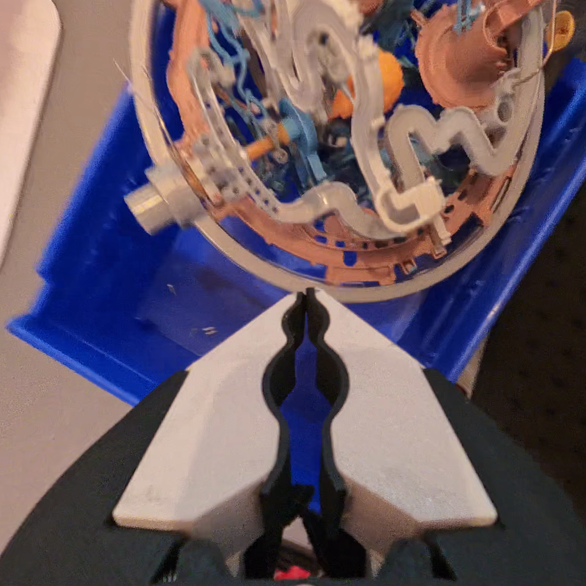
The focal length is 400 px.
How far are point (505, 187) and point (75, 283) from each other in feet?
0.802

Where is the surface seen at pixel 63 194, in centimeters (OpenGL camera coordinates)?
(-17.3, 7.1, -32.0)

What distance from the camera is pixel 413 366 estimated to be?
9.4 cm

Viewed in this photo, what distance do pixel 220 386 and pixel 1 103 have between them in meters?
0.347

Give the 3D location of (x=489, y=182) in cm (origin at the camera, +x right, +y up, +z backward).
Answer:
(10.4, 5.6, -21.4)

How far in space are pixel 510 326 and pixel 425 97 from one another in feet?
0.516

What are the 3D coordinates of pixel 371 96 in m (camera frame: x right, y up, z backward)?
(0.026, 0.062, -0.137)

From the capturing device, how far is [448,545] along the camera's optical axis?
5.5 centimetres

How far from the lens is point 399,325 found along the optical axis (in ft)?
0.938

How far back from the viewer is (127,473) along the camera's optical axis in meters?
0.069

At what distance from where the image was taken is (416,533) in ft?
0.189

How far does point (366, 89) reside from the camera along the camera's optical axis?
0.137 m

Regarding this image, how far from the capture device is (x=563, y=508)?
0.196 ft

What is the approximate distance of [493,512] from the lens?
0.195ft

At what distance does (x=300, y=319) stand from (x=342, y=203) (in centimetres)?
7.5

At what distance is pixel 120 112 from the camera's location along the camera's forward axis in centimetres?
20.9
